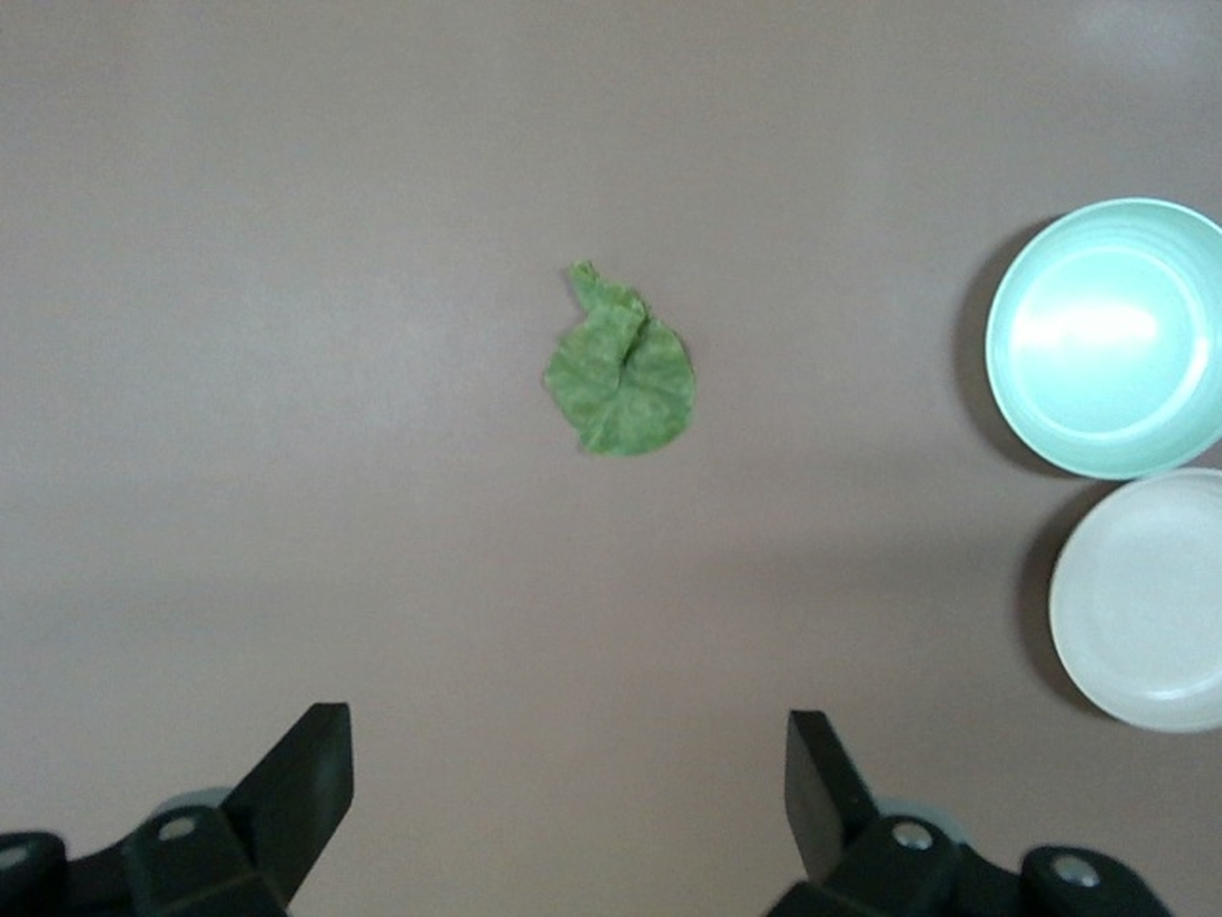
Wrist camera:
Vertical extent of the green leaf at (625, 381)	0.018 m.
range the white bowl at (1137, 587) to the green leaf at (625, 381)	0.422 m.
